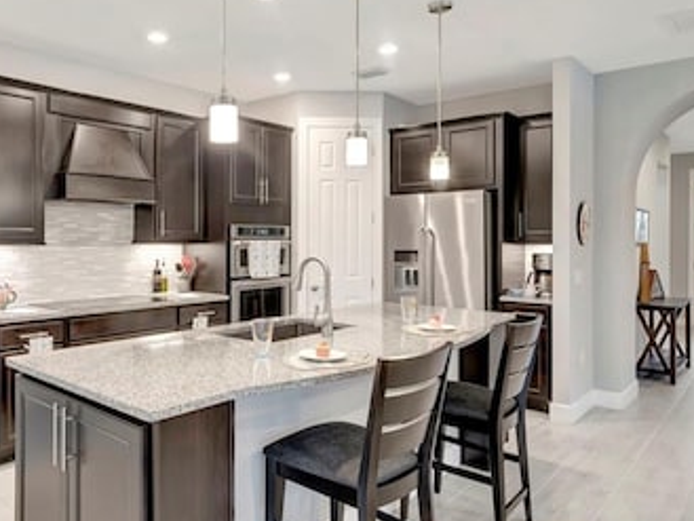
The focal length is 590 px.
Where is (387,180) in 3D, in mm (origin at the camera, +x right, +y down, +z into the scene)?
(327, -758, 5669)

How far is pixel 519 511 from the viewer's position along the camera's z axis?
10.7 feet

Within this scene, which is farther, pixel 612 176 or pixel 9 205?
pixel 612 176

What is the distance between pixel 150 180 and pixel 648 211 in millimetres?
5873

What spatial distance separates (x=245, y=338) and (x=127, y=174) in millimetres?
2131

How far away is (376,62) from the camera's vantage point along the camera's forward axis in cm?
466

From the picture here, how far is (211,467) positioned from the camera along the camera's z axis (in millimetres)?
1792

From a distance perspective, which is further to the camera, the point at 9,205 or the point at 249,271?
the point at 249,271

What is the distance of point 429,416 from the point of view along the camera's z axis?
2.16 metres

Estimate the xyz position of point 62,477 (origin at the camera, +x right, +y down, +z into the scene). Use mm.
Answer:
(-992, 755, 1911)

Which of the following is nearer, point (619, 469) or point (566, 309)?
point (619, 469)

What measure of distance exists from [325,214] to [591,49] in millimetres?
2405

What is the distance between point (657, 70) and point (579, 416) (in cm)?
274

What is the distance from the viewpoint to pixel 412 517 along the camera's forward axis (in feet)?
9.71

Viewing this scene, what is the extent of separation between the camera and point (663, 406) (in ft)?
17.9

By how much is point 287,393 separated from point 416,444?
539mm

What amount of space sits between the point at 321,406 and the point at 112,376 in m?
0.96

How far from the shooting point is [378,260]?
18.3 feet

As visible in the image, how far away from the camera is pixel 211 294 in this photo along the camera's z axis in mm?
4861

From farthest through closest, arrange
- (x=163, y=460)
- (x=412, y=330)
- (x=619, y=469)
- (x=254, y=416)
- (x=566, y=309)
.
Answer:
(x=566, y=309) > (x=619, y=469) > (x=412, y=330) > (x=254, y=416) > (x=163, y=460)

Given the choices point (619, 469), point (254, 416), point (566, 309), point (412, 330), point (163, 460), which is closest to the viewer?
point (163, 460)

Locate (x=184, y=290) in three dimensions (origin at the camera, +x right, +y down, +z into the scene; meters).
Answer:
(-1.48, 0.27, 5.10)

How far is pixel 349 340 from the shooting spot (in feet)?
8.91
